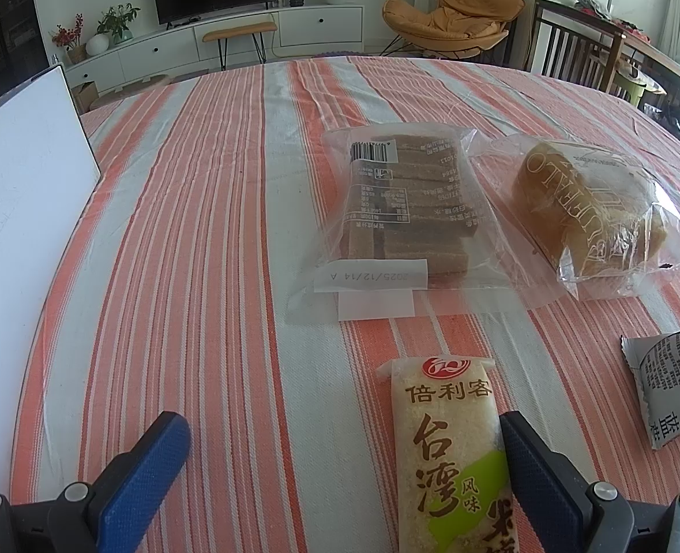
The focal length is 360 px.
Q1. What is the distance between the camera and the spot at pixel [537, 384], in cm? Digits only.
A1. 11.7

Q2. Tell me how far into the scene the spot at pixel [66, 376] sits, measured from the camera. Use cm. Digits only.
A2. 11.7

Q3. how far is the spot at pixel [336, 469] from the spot at pixel [537, 384] in real life
Use cm. Digits only.
A3. 8.2

Q4. Where along the depth axis is the spot at pixel [327, 522], counting from the camera, in cm? Digits only.
A4. 8.8

Q5. Determine the distance from the spot at pixel [327, 522] to the spot at pixel [154, 305]. Use cm. Digits only.
A5. 11.4

